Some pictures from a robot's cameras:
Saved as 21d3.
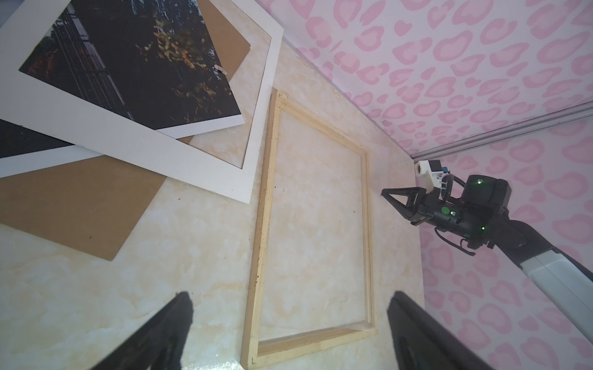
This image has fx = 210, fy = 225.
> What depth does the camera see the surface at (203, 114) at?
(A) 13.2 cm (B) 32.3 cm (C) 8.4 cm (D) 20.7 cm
(B)
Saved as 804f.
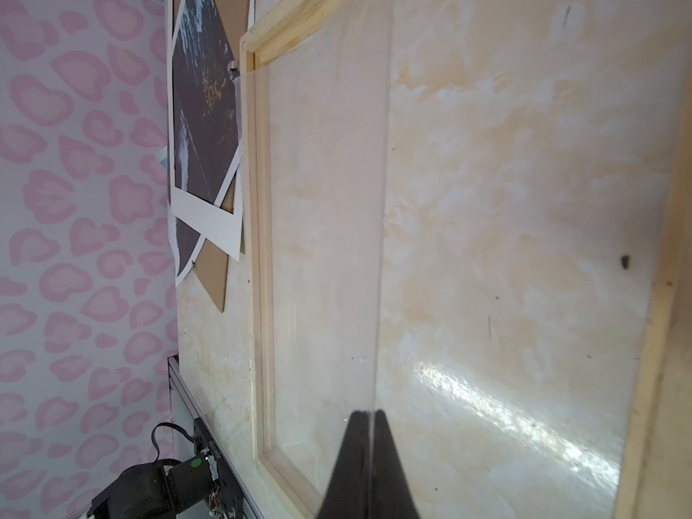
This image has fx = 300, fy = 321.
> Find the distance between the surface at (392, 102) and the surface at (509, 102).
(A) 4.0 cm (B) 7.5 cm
(B)
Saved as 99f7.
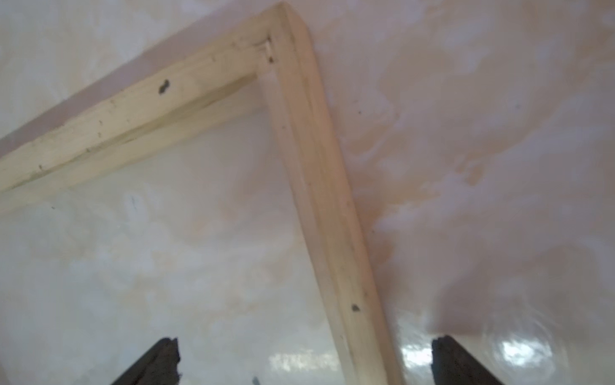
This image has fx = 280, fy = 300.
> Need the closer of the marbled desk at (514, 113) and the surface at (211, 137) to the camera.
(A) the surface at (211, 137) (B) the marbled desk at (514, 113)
(B)
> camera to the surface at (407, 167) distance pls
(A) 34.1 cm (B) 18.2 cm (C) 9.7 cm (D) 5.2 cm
(C)
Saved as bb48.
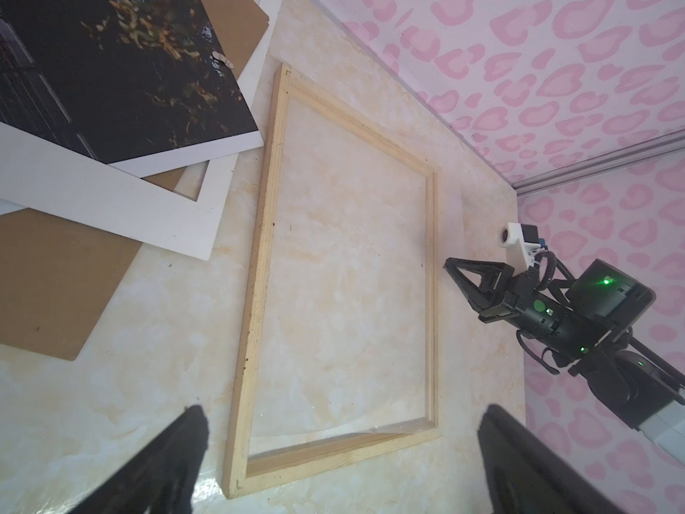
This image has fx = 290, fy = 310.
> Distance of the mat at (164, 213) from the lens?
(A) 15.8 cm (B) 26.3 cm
(B)
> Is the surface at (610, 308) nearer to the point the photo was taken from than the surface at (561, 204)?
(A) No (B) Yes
(B)
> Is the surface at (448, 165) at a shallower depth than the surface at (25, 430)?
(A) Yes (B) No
(B)
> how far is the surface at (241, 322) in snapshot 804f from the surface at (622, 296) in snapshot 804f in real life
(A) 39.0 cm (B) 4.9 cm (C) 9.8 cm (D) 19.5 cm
(A)
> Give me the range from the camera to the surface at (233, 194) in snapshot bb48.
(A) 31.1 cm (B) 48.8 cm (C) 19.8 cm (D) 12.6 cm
(A)
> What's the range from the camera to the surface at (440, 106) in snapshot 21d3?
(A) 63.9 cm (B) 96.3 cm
(A)
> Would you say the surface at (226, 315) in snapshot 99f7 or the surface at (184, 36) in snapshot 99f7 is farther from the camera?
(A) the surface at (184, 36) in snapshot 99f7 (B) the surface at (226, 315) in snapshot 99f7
(B)
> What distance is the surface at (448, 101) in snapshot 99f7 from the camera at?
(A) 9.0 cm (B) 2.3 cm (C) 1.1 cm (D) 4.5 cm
(A)
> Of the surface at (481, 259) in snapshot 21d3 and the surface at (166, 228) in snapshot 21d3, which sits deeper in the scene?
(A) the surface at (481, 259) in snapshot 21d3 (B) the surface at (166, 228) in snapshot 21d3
(A)
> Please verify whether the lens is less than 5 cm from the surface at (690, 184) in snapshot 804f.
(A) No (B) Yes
(A)
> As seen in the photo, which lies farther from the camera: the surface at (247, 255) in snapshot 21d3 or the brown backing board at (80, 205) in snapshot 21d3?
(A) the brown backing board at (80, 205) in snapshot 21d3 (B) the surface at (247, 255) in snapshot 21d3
(B)
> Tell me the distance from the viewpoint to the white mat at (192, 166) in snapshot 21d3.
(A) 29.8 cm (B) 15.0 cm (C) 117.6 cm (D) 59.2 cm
(A)
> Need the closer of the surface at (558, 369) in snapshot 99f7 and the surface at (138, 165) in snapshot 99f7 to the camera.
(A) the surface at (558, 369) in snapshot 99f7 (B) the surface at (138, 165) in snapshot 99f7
(A)
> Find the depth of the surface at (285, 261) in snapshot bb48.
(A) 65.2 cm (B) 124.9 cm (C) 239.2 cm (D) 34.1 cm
(D)
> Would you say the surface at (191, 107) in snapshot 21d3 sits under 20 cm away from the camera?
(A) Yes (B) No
(B)
